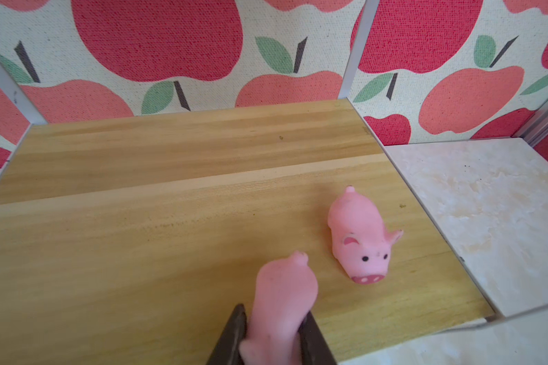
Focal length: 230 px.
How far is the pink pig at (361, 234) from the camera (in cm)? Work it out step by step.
Physical span ≈ 3.2 cm
Endpoints: (338, 260), (380, 216)
Apparent span = √((380 − 338)² + (260 − 216)²) = 61 px
Depth = focal length × physical span / apparent span = 230 × 3.2 / 61 = 12.1 cm
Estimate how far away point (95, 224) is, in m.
0.144
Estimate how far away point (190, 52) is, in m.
0.298
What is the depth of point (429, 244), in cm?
14.8
